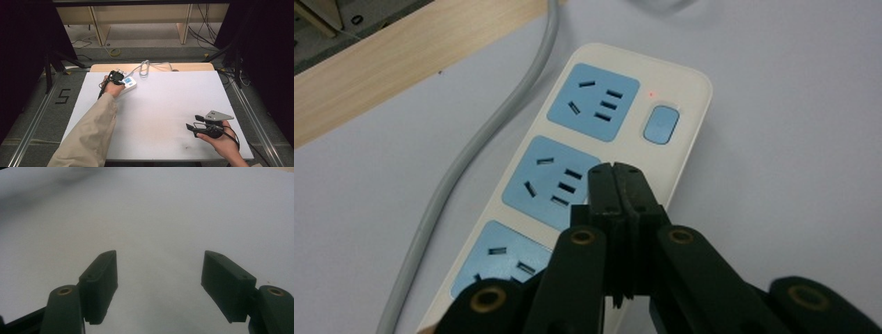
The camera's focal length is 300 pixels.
Measured from the camera, the blue rocker switch near x=658, y=124 is 5.2 inches away.
Looking through the camera, the cream power strip near x=689, y=131 is about 5.0 inches away.
The camera depth at pixel x=851, y=281 is 5.0 inches.
Between pixel x=860, y=23 and pixel x=840, y=226, the one that lies farther from the camera is pixel x=860, y=23.
